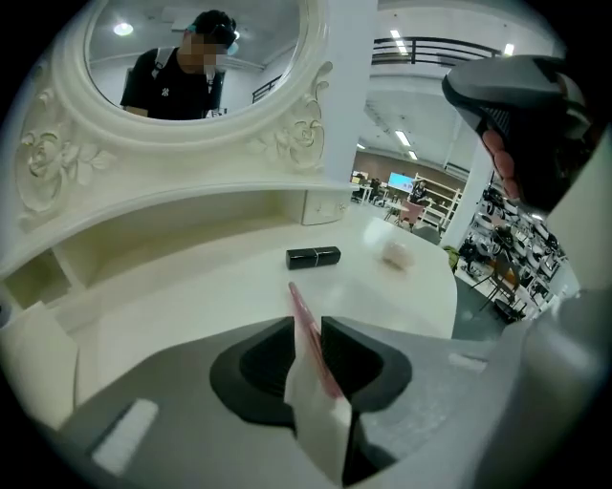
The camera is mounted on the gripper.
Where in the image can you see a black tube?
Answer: column 312, row 258
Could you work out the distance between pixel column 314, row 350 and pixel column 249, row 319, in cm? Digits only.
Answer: 6
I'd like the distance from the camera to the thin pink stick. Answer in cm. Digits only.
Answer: 13
